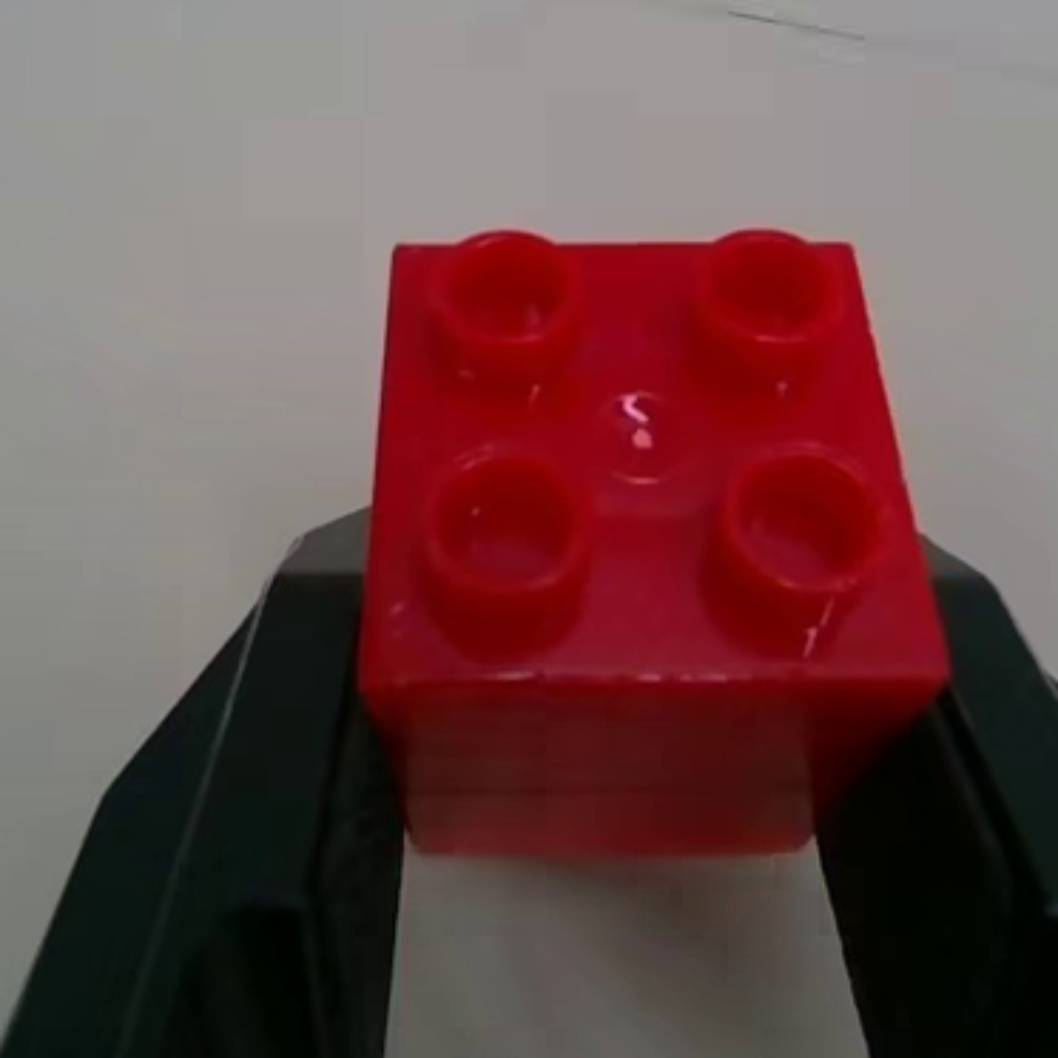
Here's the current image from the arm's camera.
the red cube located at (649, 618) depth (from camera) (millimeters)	63
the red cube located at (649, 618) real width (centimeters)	3
